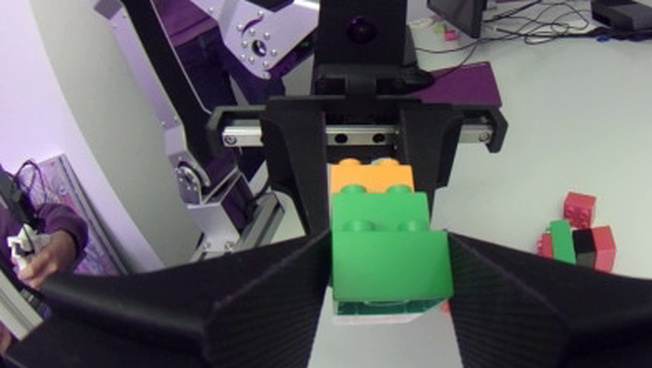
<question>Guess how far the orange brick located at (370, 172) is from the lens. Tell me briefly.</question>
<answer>Looking through the camera, the orange brick located at (370, 172) is about 14.4 centimeters away.</answer>
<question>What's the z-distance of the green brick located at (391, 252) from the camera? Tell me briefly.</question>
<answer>The camera sees the green brick located at (391, 252) at a depth of 10.1 centimeters.</answer>
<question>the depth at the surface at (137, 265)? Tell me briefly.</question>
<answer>The surface at (137, 265) is at a depth of 149.1 centimeters.</answer>
